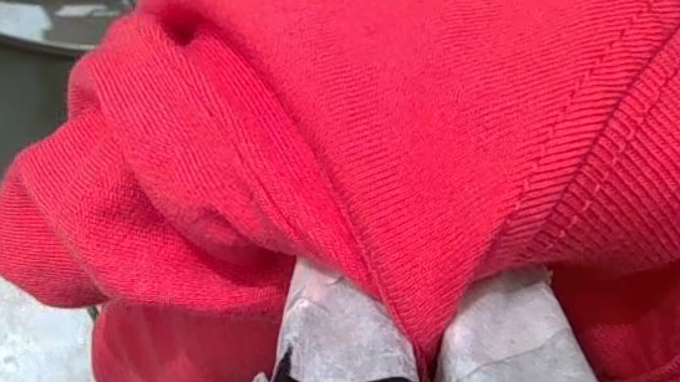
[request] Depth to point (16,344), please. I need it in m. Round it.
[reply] 0.78 meters.
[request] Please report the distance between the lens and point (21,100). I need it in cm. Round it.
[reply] Its depth is about 63 centimeters.
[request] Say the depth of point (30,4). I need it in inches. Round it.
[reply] I'd say 21 inches.
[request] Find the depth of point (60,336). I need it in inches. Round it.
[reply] The depth is 31 inches.
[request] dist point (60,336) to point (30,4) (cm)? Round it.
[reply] 37 centimeters
